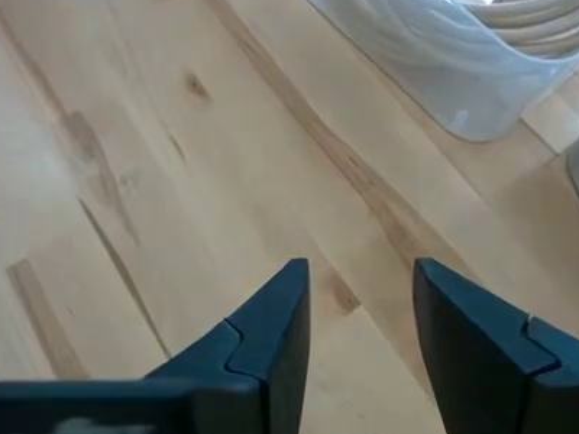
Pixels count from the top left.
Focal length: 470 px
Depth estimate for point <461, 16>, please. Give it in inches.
7.9 in

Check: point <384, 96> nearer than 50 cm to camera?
yes

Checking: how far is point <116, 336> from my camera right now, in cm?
22.3 cm

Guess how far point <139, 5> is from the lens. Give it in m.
0.294 m

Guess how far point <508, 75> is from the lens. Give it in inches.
7.7 in

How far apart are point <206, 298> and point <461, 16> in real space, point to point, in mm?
174 mm

